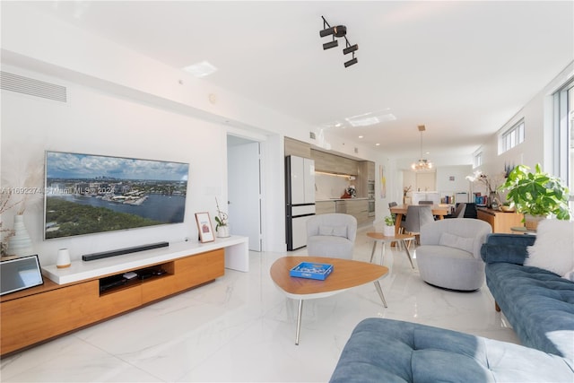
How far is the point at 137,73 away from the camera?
300cm

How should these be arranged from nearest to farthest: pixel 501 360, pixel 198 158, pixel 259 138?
pixel 501 360 → pixel 198 158 → pixel 259 138

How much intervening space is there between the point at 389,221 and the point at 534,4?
2764mm

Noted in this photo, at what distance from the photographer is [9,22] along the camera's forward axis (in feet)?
7.10

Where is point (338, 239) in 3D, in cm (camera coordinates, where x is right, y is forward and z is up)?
(75, 397, -69)

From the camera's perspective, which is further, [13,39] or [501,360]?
[13,39]

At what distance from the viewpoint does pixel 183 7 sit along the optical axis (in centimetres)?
229

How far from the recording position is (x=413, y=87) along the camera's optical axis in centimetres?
410

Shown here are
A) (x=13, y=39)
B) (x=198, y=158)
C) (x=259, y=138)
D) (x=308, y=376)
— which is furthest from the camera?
(x=259, y=138)

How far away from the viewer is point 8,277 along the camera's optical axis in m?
2.12

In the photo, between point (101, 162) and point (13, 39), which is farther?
point (101, 162)

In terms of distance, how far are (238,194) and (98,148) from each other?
2992 millimetres

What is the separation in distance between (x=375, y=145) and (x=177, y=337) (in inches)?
334

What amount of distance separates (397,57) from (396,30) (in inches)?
23.1

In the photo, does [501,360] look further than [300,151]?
No

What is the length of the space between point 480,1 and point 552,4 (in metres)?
0.63

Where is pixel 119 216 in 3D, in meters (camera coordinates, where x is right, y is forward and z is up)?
(-1.85, 3.03, -0.28)

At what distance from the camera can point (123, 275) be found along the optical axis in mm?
2912

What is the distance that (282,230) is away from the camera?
5.42m

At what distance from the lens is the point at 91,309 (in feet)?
7.94

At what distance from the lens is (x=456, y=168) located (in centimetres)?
1170

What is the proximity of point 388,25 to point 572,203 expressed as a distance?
3.47 m

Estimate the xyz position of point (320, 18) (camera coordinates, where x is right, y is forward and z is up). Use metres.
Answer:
(0.30, 2.46, 1.55)
